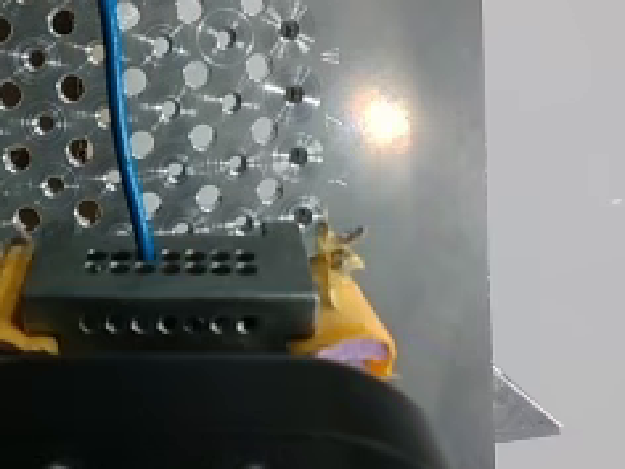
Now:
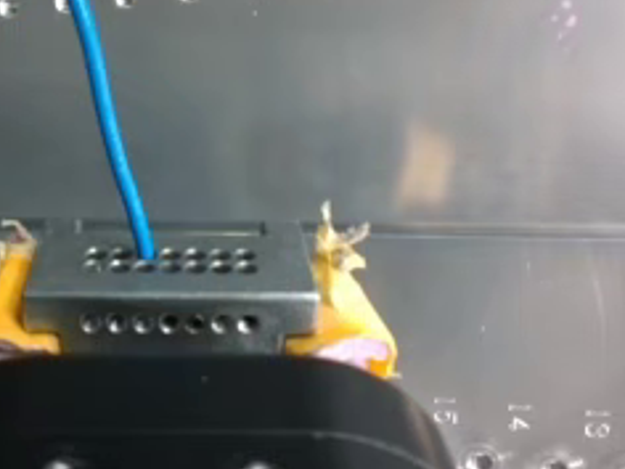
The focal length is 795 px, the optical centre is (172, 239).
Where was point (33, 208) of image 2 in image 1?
out of view
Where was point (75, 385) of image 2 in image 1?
on the gripper
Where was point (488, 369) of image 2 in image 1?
out of view
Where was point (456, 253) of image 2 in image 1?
out of view
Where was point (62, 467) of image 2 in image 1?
on the gripper
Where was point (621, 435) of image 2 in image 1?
out of view
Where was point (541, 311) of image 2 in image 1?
out of view
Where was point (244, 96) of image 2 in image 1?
out of view
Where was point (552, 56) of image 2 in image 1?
out of view
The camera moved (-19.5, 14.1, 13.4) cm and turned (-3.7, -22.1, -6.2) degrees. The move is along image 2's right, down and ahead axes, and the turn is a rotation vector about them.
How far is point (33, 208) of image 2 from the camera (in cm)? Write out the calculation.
Same point in image 1: out of view, so can't triangulate
Estimated depth ≈ 29.2 cm
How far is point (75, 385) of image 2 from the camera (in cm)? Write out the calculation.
Same point in image 1: it moves with the camera, so can't triangulate
Estimated depth ≈ 8.6 cm
